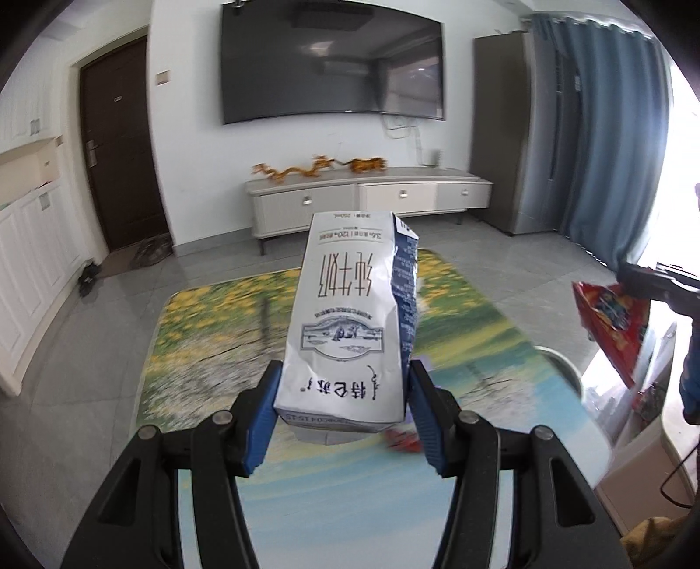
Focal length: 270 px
Work out whether the point at x=389, y=463 or the point at x=190, y=301 is the more distant one. Answer in JSON.

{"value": "point at x=190, y=301"}

Depth-wise, the point at x=361, y=337 or the point at x=459, y=135: which comes first? Answer in JSON.

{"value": "point at x=361, y=337"}

Estimate the distance between the camera and the point at x=183, y=119. Report lengths in metres. Answer in JSON.

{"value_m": 1.162}

Is the point at x=217, y=96 or the point at x=537, y=137 the nearer one? Answer in JSON.

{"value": "point at x=217, y=96"}

